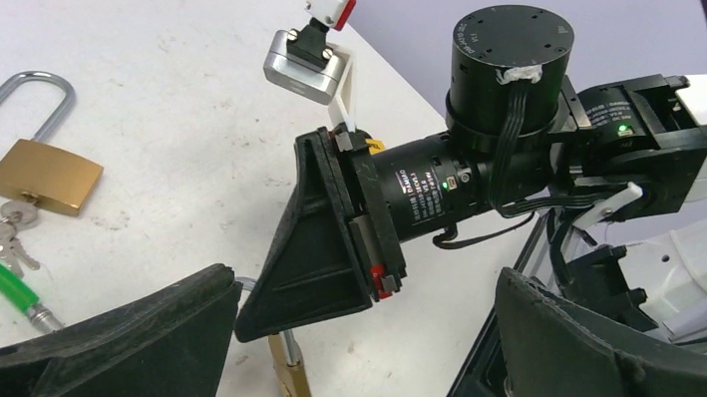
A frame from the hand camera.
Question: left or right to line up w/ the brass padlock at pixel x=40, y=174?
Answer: left

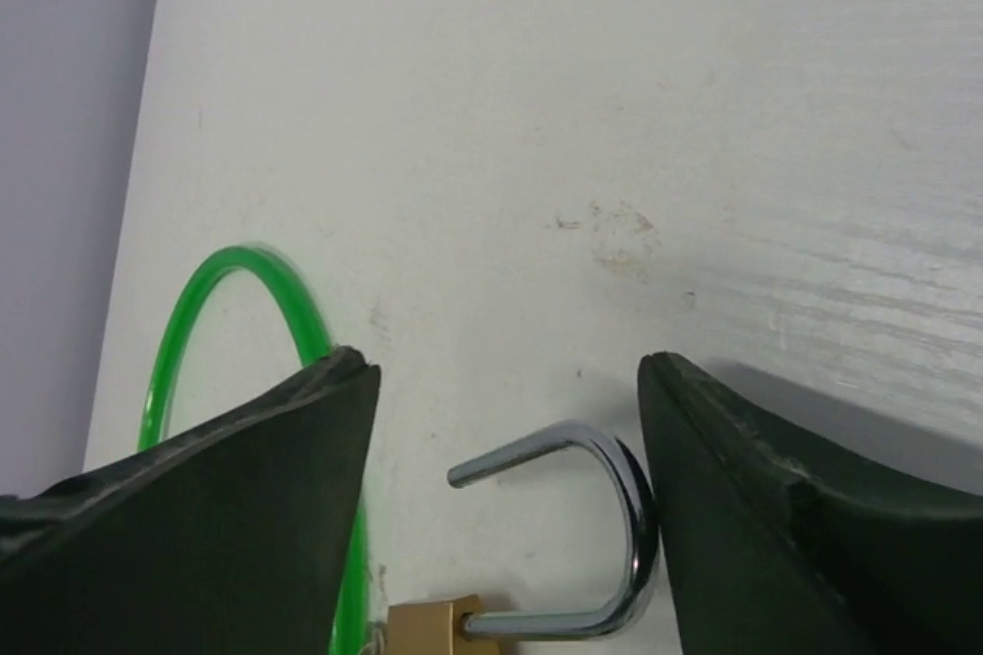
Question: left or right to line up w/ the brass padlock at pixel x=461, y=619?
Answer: left

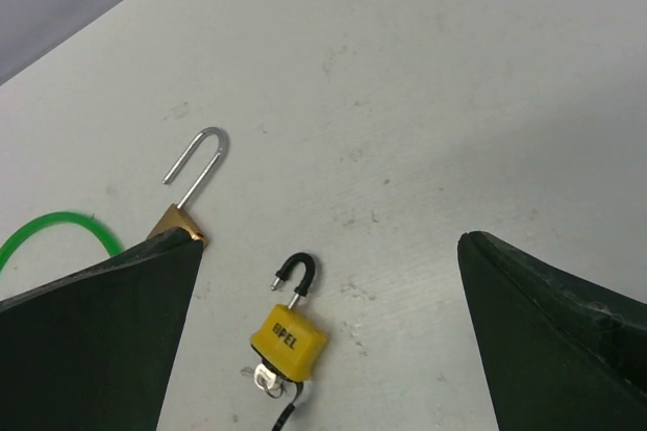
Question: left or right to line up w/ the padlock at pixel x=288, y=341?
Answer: left

